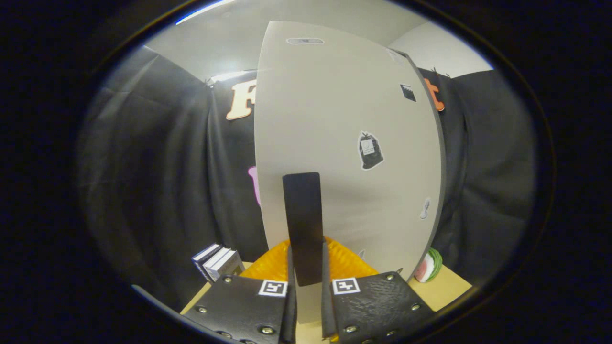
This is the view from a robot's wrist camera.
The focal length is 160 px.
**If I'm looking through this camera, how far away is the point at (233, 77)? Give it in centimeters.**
73.1 centimeters from the camera.

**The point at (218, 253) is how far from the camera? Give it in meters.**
Around 0.404 meters.

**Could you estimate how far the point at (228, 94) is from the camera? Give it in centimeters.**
Somewhere near 73.2 centimeters.

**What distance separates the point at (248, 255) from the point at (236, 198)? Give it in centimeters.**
About 39.2 centimeters, straight-line.

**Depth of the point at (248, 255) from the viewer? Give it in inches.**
29.1 inches from the camera.

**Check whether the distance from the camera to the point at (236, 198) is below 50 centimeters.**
no

